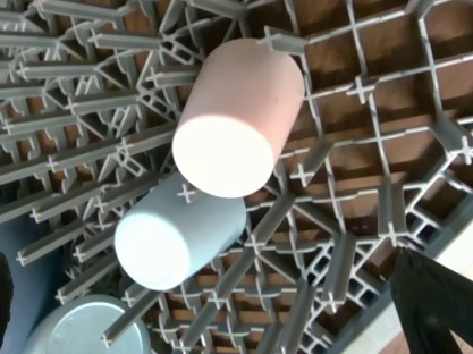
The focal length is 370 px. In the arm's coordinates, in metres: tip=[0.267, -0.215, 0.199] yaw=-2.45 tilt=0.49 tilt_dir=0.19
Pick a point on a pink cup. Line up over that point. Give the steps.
Pink cup: at (247, 93)
Spot straight below the gripper: (306, 165)
Offset right in the image ≈ -0.029 m
Offset up in the image ≈ 0.042 m
Image right, in the arm's axes = (cos(yaw), sin(yaw)) = (cos(-2.45), sin(-2.45)) = (-0.770, -0.638)
Image up, in the arm's axes = (-sin(yaw), cos(yaw)) = (0.638, -0.770)
Move = offset right · image right + offset up · image up = -0.029 · (-0.770, -0.638) + 0.042 · (0.638, -0.770) = (0.049, -0.014) m
Goal = tip + move = (0.267, -0.215) + (0.049, -0.014) = (0.316, -0.229) m
Length of the move = √(0.049² + (-0.014)²) = 0.051 m
Lined up already (within 0.02 m)? 0.051 ≥ 0.02, so no
